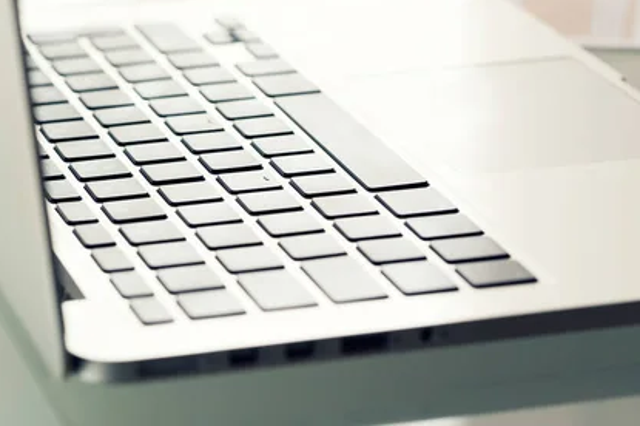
Depth to the spacebar key @ (x=350, y=142), please. Give it in centimeters. Round it.
around 68 centimetres
At what distance from the camera does the laptop keyboard @ (x=235, y=182) appear, in centimeters? Round it.
around 65 centimetres
What's the distance from my viewpoint to the point at (x=390, y=14), in centimeters? Round it.
around 84 centimetres
Depth of the point at (x=386, y=329) from the viewer, in centimeters? Round it.
around 57 centimetres
How far is the point at (x=583, y=256) from me, looking through this camera, in centimeters? Round it.
around 61 centimetres
The point at (x=440, y=238) is how far from the camera, in centimeters? Round it.
around 61 centimetres
